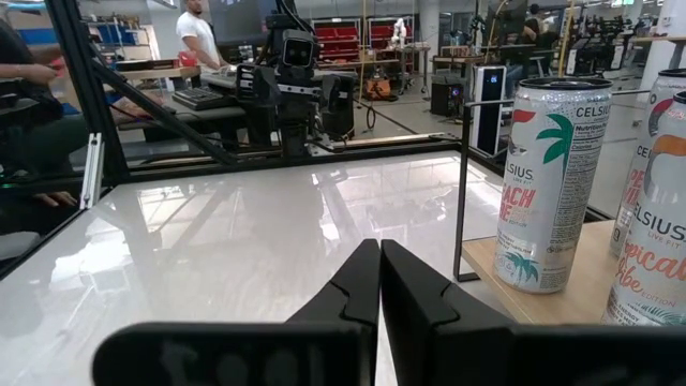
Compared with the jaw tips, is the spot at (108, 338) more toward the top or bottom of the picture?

Bottom

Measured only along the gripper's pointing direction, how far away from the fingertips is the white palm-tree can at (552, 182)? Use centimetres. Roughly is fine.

13 cm

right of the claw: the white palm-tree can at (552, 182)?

Yes

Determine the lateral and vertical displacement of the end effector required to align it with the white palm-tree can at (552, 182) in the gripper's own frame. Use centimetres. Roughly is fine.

Right by 13 cm, then down by 2 cm

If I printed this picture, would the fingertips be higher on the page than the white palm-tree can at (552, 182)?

No

